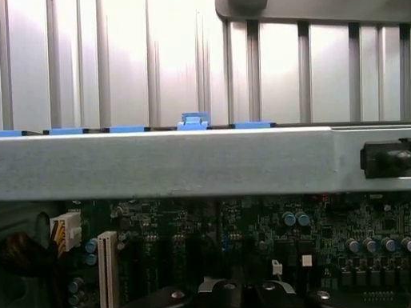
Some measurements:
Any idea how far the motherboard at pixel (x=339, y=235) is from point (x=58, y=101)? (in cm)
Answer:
23.7 cm
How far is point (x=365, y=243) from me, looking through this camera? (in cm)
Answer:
21.9 cm
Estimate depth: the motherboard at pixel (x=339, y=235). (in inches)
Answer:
8.8 in
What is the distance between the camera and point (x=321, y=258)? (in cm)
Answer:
21.6 cm
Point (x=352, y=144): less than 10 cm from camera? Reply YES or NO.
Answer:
YES
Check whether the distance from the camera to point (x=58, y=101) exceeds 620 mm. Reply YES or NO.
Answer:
NO
